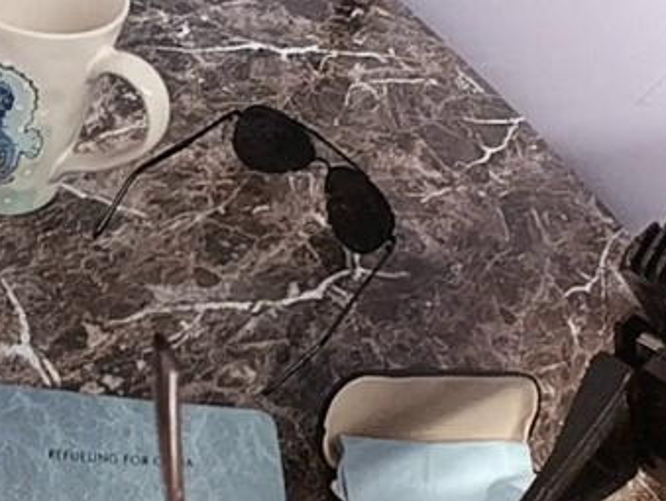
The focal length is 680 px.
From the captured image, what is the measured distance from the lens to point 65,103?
31.4 centimetres

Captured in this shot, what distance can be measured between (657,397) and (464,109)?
523 mm

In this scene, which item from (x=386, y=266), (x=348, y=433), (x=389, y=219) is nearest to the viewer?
(x=348, y=433)

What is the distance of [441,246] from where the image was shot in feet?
1.776

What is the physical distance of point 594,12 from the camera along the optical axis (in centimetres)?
74.8

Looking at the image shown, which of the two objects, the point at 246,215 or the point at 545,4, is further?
the point at 545,4

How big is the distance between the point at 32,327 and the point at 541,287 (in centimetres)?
41.7

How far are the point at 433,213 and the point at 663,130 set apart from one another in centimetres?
37.2

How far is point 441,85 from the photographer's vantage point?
0.722m

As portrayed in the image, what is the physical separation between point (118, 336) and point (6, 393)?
9.1 cm

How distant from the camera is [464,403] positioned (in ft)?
1.305

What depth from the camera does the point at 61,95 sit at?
307mm

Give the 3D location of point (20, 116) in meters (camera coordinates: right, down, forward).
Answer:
(-0.154, -0.067, 0.305)

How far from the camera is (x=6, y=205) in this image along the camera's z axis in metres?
0.359

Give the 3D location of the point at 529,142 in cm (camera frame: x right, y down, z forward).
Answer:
(22.4, -12.0, 73.8)

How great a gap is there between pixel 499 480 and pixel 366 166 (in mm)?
279

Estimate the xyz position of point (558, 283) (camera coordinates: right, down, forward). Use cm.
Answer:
(20.5, 3.0, 58.8)

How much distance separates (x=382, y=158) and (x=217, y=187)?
17.3 centimetres

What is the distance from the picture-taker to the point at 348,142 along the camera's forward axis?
0.570m

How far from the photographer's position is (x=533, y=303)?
55.2cm

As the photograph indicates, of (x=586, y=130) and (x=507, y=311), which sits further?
(x=586, y=130)

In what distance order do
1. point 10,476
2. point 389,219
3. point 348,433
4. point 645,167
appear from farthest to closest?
point 645,167 → point 389,219 → point 348,433 → point 10,476

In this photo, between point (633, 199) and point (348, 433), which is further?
point (633, 199)
